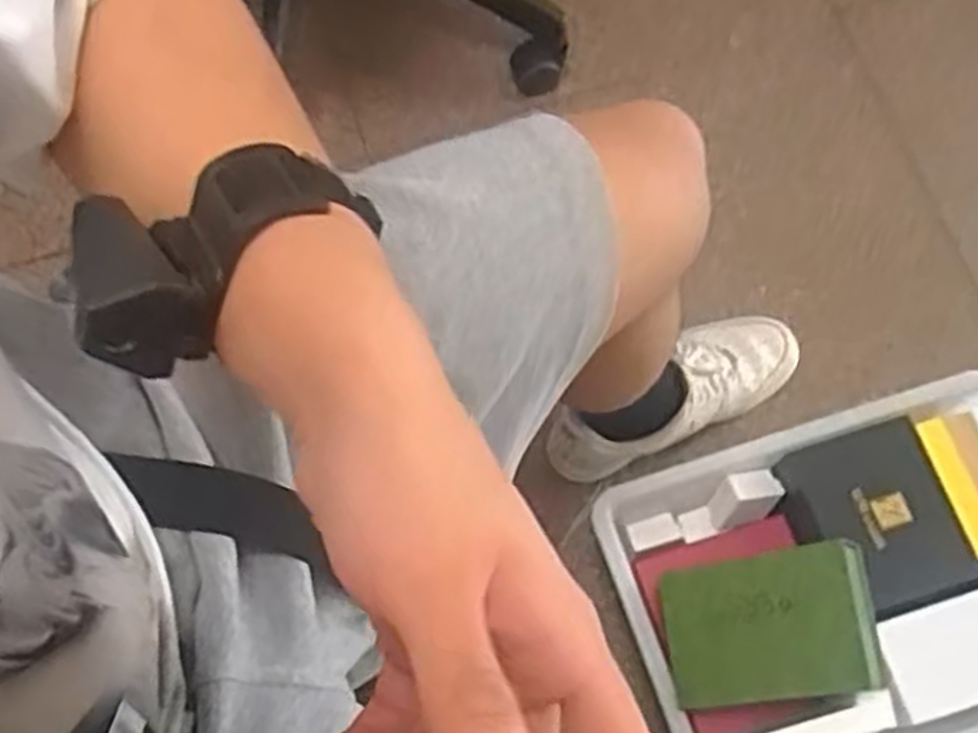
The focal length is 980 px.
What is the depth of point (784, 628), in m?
0.856
